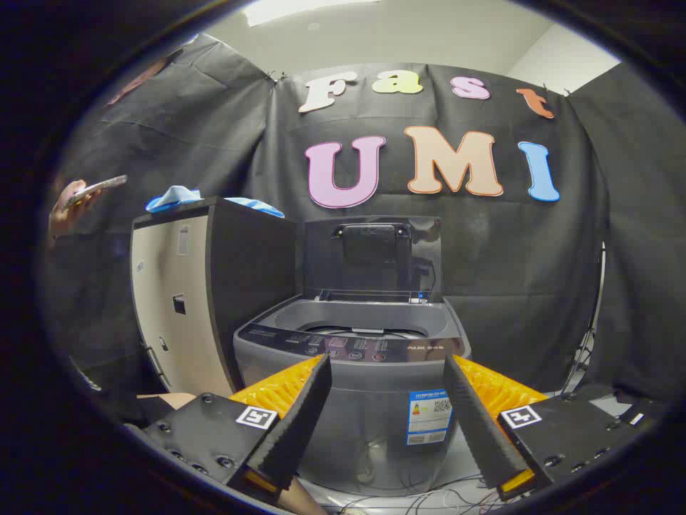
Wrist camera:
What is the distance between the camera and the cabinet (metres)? ~0.321 m
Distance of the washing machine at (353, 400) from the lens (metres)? ~0.241 m
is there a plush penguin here No
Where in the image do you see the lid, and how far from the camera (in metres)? (372, 257), 0.548 m
